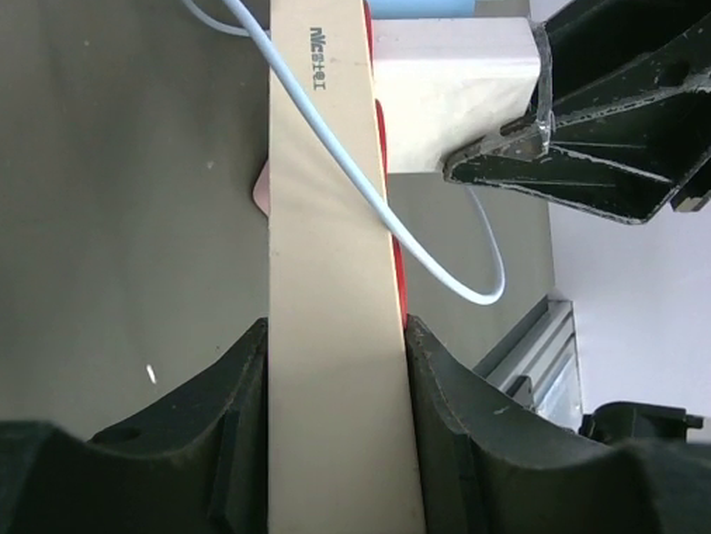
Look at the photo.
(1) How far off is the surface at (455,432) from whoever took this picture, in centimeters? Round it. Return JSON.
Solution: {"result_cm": 8}
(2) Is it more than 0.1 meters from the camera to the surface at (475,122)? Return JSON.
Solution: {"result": true}
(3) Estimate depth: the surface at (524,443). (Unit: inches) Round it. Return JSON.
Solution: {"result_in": 3}
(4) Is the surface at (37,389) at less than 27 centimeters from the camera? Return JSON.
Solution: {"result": true}
